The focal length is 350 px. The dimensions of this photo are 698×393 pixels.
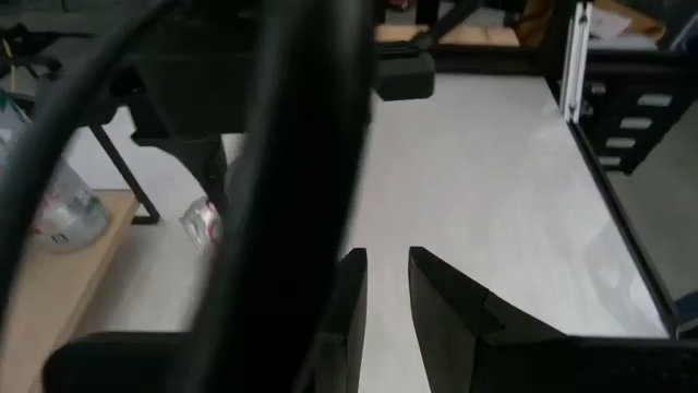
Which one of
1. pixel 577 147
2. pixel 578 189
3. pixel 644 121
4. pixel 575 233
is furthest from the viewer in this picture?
pixel 644 121

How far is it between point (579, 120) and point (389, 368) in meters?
0.431

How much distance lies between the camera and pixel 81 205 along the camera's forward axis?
11.26 inches

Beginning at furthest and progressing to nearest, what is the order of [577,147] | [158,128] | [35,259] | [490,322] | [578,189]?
[577,147]
[578,189]
[35,259]
[158,128]
[490,322]

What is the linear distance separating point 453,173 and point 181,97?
357 millimetres

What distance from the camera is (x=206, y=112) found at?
12.1 cm

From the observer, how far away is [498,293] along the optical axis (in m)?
0.324

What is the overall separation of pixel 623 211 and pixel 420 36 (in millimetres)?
357

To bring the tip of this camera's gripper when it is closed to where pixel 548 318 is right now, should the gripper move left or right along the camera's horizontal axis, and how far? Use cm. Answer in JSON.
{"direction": "right", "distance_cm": 16.2}

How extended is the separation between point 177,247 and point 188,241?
0.038 feet

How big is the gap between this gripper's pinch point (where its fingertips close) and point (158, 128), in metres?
0.131

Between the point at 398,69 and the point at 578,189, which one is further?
the point at 578,189

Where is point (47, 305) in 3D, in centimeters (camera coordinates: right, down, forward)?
(-23.7, 8.2, 27.2)

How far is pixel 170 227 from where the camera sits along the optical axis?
0.377 metres

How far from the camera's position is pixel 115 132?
1.587 ft

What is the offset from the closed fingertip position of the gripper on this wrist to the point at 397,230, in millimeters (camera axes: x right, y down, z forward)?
(38, 14, 262)

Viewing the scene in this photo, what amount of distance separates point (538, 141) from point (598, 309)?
0.231m

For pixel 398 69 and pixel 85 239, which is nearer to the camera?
pixel 398 69

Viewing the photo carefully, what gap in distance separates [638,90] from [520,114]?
220mm

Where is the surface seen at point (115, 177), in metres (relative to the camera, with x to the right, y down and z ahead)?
(-0.289, -0.027, 0.426)

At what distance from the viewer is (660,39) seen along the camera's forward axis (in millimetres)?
869

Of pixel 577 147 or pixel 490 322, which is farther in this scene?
pixel 577 147

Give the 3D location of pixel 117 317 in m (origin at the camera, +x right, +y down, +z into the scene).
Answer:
(-0.211, 0.105, 0.313)

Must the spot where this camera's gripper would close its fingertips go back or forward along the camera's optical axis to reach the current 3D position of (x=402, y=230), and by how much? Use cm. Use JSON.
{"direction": "forward", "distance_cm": 26.2}

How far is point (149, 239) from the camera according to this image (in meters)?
0.368

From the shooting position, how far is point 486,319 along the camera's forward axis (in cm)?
6.3

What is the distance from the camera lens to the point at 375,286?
330 millimetres
